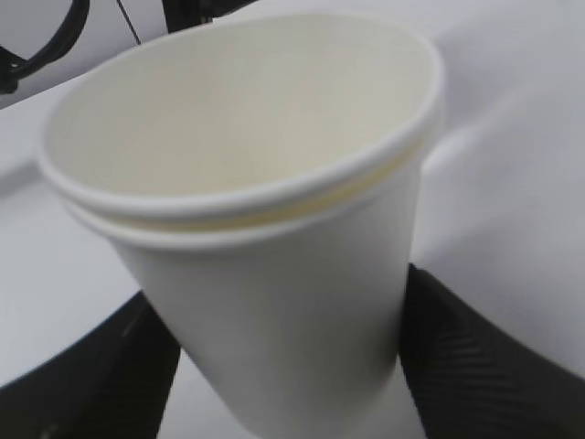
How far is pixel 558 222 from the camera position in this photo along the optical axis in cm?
19.5

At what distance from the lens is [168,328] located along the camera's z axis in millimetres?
103

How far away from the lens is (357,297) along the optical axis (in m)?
0.08

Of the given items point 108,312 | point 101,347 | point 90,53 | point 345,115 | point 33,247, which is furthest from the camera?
point 90,53

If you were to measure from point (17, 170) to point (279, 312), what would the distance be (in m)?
0.46

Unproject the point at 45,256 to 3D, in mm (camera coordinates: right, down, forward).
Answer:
(-167, 36, 302)

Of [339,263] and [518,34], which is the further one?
[518,34]

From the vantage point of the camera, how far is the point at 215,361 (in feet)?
0.31

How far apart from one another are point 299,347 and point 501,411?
0.04 m

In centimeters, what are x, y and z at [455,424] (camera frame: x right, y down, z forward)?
(3.0, 4.2, 8.5)

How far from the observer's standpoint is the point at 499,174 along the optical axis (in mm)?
230

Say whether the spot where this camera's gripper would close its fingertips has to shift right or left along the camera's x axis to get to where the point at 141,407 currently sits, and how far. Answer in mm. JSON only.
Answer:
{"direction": "left", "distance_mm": 29}

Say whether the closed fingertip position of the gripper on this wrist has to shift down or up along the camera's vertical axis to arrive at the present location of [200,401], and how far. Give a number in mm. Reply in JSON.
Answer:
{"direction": "down", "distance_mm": 53}

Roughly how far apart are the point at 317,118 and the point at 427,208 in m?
0.13

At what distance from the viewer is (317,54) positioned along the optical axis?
0.349 ft

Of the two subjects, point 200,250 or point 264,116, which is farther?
point 264,116

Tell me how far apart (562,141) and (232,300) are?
225mm

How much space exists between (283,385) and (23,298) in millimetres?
238

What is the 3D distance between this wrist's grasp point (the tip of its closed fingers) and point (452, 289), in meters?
0.09

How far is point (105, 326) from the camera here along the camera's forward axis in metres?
0.09

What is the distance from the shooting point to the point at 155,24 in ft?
2.52

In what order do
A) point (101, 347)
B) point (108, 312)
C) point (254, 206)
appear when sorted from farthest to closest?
point (108, 312), point (101, 347), point (254, 206)

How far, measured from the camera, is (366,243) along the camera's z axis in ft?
0.24

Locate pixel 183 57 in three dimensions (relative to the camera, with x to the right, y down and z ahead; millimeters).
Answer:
(-27, -35, 109)

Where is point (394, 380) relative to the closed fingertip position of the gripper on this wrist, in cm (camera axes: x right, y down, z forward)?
(3.7, 3.8, 4.0)

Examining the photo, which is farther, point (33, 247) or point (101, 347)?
point (33, 247)

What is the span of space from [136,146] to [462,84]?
0.27m
